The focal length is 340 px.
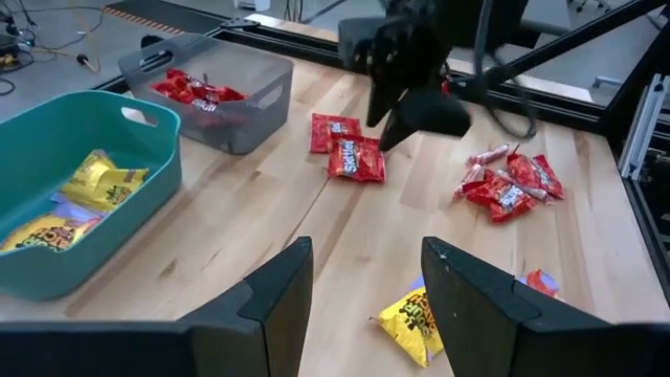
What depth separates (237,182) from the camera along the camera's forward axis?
395 mm

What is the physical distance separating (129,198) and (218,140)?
14.9 cm

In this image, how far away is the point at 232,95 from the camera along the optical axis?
0.468 metres

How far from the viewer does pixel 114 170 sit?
0.345 metres

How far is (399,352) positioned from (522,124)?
0.443 m

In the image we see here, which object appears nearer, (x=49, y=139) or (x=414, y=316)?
(x=414, y=316)

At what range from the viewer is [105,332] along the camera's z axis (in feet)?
0.115

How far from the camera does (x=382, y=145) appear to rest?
1.248 feet

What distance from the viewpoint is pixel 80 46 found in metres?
2.528

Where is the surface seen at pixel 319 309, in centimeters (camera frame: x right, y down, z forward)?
(-1.6, 10.1, 29.1)

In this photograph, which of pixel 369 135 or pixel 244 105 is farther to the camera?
pixel 369 135

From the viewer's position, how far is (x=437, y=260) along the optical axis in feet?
0.301

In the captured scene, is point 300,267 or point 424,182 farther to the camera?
point 424,182

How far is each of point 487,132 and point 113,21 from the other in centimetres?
354.3

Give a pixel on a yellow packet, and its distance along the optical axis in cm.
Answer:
[412,325], 26.1 cm

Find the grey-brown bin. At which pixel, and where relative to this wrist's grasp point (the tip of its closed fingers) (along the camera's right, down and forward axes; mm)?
(204, 89), offset (-198, -163, 367)

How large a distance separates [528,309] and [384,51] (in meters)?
0.278

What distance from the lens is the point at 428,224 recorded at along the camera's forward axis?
1.225ft

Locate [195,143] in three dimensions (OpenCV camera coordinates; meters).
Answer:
(-0.186, -0.062, 0.440)
